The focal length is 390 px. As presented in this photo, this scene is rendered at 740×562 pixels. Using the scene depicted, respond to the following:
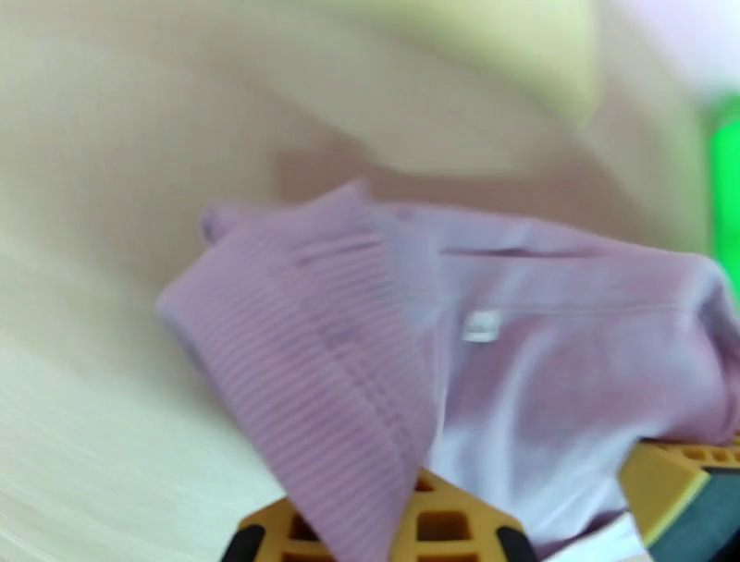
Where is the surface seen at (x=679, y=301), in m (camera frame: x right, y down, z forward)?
(0.124, 0.006, 0.121)

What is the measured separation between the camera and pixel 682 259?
0.407ft

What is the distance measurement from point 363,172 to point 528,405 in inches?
4.79

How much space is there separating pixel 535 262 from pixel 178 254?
0.146m

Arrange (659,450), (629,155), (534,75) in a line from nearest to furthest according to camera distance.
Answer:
(659,450) → (534,75) → (629,155)

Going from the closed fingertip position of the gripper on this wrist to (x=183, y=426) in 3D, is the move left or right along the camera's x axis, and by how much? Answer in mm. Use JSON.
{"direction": "left", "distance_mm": 87}

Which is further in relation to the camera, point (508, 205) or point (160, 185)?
point (508, 205)

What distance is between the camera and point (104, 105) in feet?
0.419

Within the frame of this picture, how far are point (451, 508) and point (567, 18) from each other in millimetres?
285

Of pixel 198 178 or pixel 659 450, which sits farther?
pixel 198 178

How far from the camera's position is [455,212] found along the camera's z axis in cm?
15.6

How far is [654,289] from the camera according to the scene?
127mm

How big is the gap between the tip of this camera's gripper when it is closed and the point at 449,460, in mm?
68

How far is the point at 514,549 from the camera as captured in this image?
52 mm

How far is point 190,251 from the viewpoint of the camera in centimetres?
14.7

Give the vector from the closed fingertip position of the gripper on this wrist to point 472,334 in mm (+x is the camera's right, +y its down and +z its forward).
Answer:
(36, -30, 64)

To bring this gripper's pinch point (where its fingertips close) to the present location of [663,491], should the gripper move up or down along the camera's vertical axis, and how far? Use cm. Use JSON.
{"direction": "down", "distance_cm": 1.9}

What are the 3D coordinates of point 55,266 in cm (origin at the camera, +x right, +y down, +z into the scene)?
(-14.3, -1.0, 12.4)

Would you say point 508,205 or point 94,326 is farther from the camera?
point 508,205

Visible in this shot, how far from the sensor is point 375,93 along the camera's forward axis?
17.1 centimetres

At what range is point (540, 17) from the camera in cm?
17.5

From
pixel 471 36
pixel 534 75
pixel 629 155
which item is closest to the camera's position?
pixel 471 36

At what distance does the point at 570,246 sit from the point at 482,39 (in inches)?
4.78

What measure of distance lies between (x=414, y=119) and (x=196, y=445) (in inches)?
7.28

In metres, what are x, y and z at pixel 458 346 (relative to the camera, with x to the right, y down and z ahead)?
(0.033, 0.024, 0.156)

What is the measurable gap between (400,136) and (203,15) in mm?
122

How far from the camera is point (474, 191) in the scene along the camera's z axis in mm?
190
